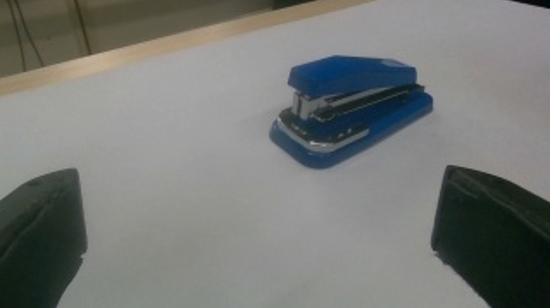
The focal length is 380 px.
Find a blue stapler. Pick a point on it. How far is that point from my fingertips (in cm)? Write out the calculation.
Where the fingertips would meet: pixel (252, 183), depth ≈ 11.4 cm
Blue stapler: pixel (361, 97), depth ≈ 26.7 cm
Ahead = object depth - fingertip depth = 26.7 - 11.4 = 15.3 cm
Right of the fingertips ≈ 9.1 cm
Down from the fingertips ≈ -5.1 cm
Total distance = √(ahead² + right² + down²) = √(15.3² + 9.1² + (-5.1)²) = 18.5 cm
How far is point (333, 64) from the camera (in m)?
0.245
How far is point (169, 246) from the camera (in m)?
0.204
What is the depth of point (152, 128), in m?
0.295
